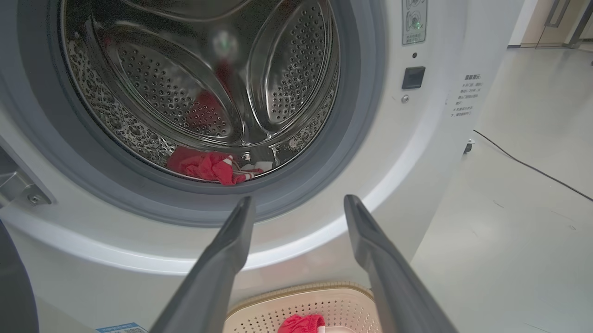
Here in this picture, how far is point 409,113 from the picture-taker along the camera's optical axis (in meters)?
0.225

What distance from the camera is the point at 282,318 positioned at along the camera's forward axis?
0.377 meters

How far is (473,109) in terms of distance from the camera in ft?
0.712

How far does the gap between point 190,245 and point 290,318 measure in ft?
0.714

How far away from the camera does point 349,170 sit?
0.855ft

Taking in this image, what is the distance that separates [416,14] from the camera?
0.169 m

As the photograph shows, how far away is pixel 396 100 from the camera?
0.216 meters

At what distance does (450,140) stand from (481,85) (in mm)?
58

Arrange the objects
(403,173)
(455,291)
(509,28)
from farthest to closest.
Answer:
(455,291) → (403,173) → (509,28)

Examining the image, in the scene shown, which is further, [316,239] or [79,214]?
[316,239]

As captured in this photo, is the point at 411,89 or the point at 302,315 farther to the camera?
the point at 302,315

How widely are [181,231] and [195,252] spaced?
1.68 inches

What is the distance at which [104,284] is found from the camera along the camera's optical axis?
29.5cm

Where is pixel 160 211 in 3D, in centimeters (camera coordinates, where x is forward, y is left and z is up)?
(25.3, 15.3, -3.9)

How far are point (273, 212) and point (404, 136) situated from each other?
0.172 meters

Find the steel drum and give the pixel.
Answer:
(278, 69)

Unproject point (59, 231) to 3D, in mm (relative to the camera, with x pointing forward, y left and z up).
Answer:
(226, 250, -58)

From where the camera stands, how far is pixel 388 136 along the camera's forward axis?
0.240 meters
